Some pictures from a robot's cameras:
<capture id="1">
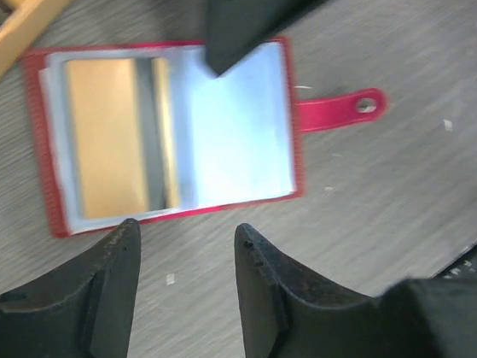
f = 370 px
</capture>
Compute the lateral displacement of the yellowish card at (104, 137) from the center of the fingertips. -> 5 centimetres left
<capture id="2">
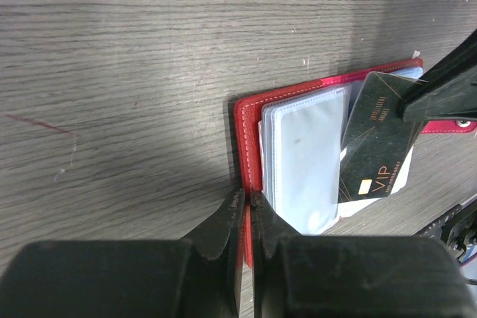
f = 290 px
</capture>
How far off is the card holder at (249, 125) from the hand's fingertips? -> 4 centimetres
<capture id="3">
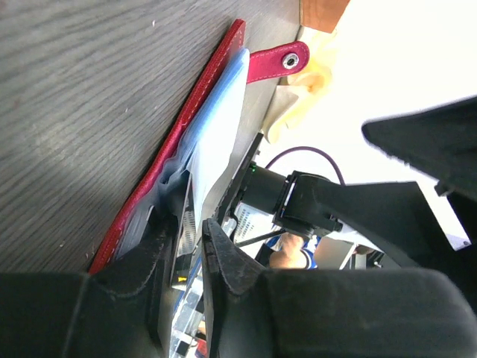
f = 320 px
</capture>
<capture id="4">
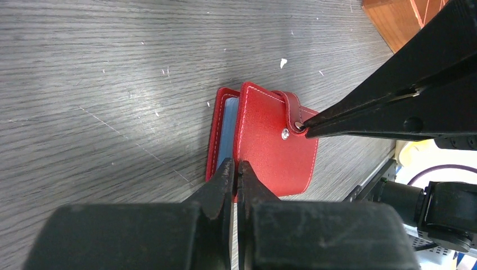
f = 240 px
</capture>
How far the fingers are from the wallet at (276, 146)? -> 4 centimetres
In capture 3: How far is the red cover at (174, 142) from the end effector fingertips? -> 5 centimetres
